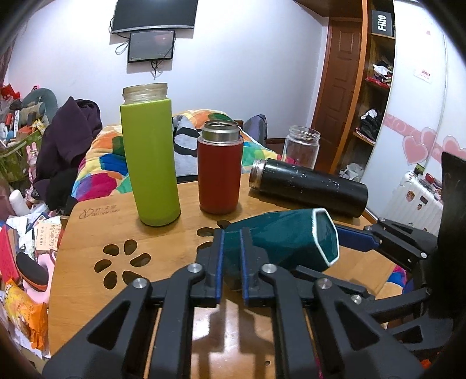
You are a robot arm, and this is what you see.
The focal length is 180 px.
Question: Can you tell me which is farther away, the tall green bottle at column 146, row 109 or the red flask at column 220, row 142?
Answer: The red flask.

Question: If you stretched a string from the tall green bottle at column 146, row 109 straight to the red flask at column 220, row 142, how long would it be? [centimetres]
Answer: 10 cm.

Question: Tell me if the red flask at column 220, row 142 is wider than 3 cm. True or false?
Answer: True.

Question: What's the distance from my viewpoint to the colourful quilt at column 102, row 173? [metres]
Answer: 0.48 m.

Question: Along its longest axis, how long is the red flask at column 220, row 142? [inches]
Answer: 5 in.

